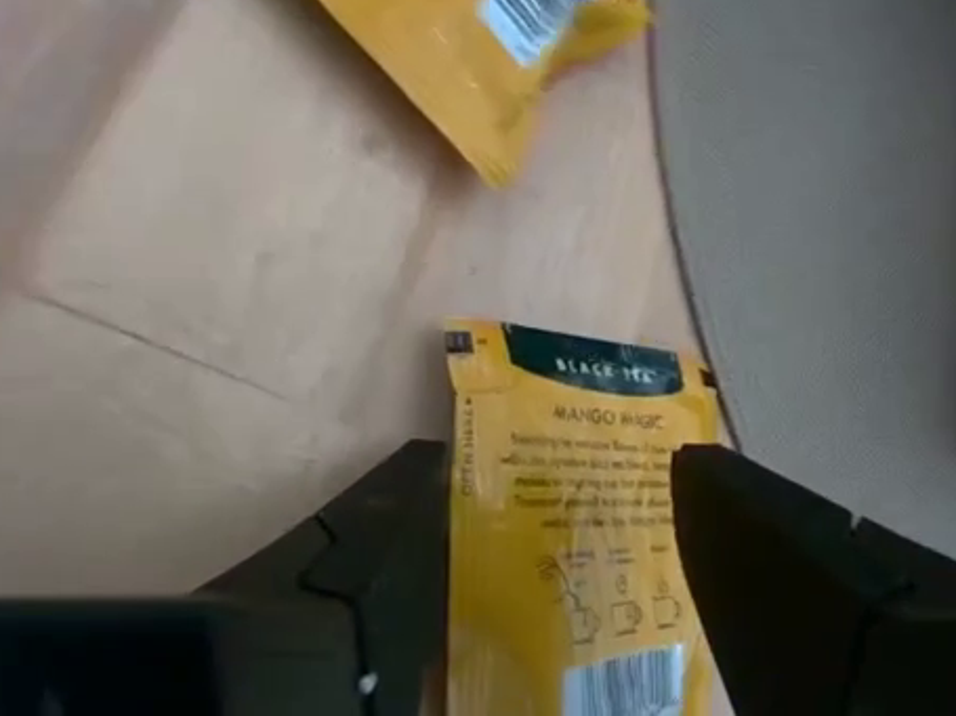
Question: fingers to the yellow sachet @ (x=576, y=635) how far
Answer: About 0.027 metres

